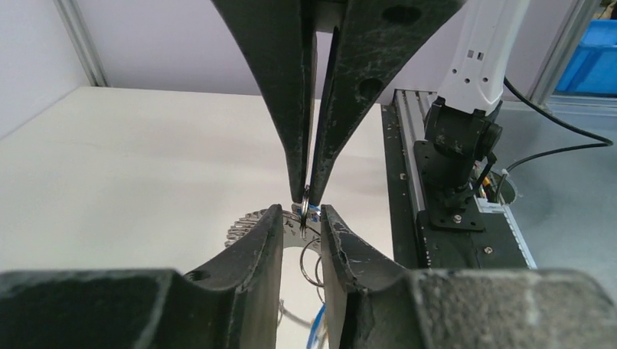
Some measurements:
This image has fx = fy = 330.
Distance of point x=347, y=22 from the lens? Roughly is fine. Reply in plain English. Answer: Approximately 3 inches.
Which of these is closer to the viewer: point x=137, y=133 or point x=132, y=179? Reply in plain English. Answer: It's point x=132, y=179.
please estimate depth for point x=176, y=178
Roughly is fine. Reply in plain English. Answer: 20 inches.
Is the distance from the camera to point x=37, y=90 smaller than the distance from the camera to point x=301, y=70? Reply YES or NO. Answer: NO.
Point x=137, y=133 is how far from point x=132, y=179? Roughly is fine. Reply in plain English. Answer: 5 inches or so.
